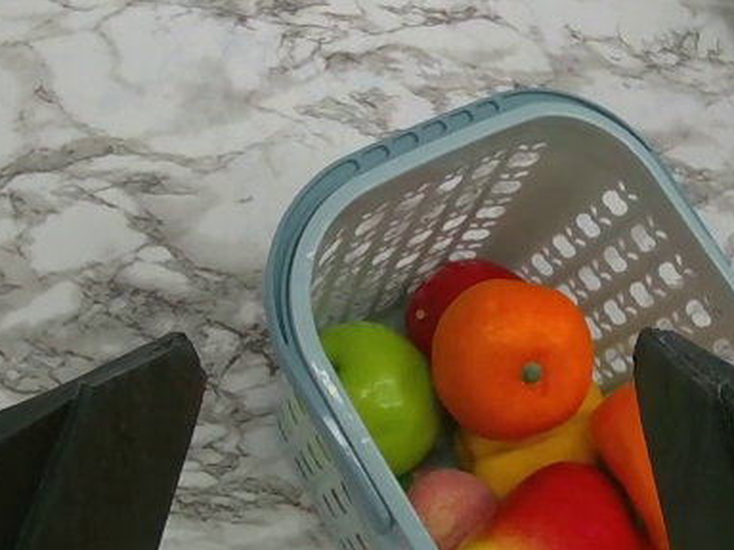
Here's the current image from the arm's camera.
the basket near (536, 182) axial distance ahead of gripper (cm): 18.4
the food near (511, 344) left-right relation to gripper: right
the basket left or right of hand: right
